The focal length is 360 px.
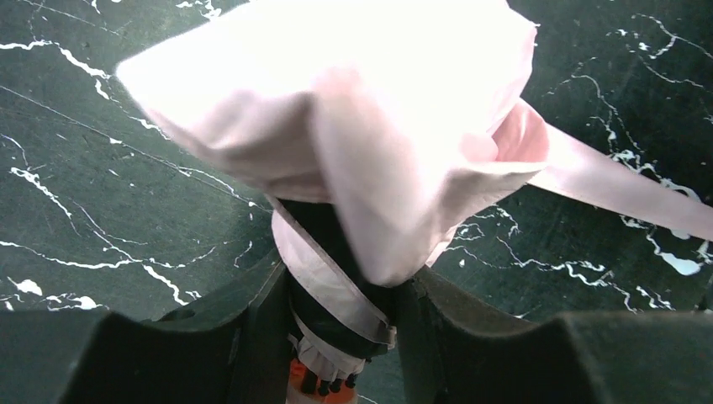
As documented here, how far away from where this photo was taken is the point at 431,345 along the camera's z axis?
0.278ft

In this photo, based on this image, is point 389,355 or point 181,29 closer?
point 181,29

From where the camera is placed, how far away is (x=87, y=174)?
5.71 inches

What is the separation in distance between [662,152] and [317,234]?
18.7 cm

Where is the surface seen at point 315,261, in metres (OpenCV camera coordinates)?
(-0.011, 0.017, 0.113)

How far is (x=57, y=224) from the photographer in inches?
5.74

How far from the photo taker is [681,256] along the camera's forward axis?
192mm

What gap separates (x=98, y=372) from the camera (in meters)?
0.038

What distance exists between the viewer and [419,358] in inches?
3.96

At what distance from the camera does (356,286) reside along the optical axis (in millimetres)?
115

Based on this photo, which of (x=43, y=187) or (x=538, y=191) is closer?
(x=43, y=187)

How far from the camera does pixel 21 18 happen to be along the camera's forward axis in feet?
0.445

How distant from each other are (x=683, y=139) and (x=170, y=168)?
0.812ft

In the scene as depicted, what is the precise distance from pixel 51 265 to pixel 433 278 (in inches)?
6.00

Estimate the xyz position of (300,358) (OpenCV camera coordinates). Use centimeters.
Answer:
(-1.8, 5.7, 13.4)

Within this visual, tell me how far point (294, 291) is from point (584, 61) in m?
0.169
